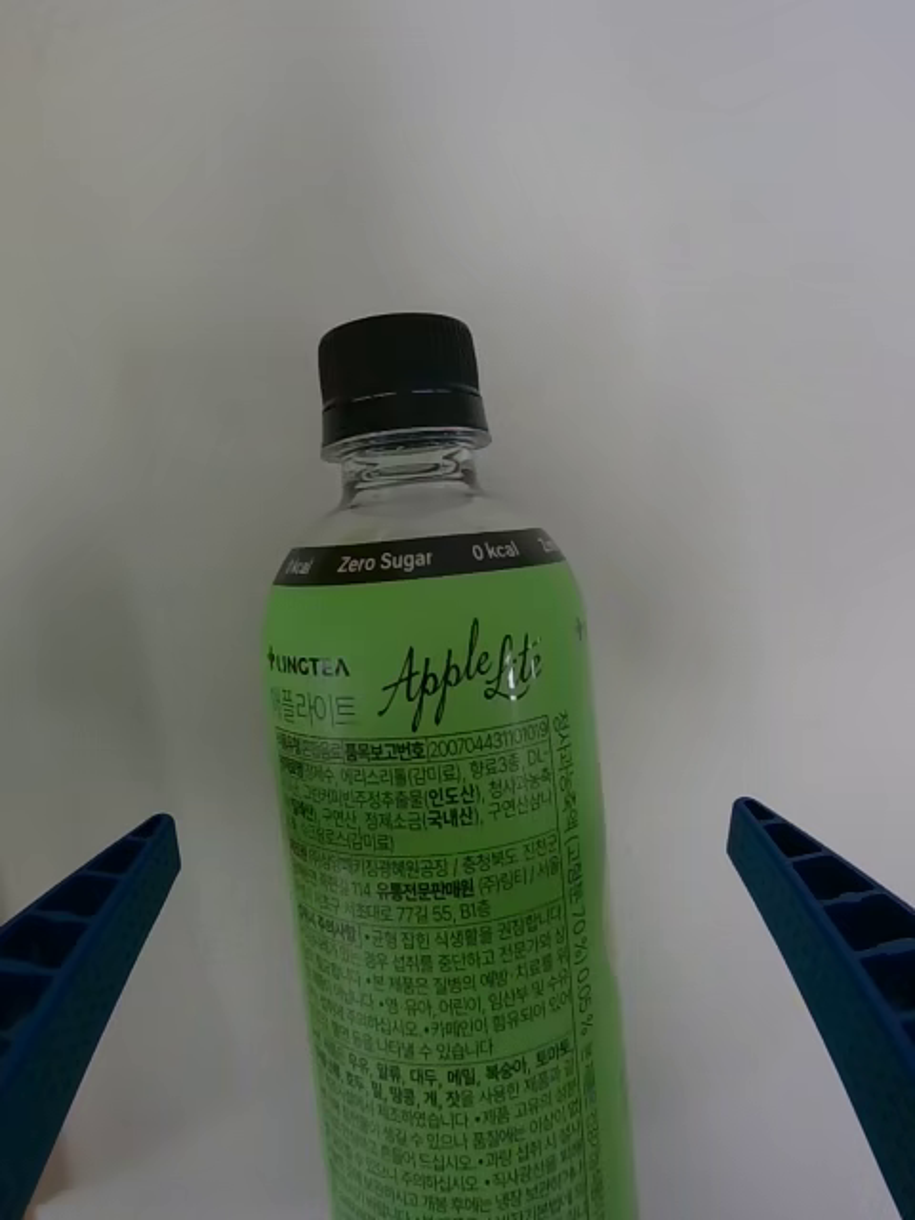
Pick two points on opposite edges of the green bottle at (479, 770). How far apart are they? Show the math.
Actual span ≈ 5.8 cm
Edge pixels: (279, 793), (599, 757)
Span in pixels = √((599 − 279)² + (793 − 757)²) = 322 px
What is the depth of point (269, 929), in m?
0.181
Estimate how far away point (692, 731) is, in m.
0.190
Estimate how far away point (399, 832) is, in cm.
11.9
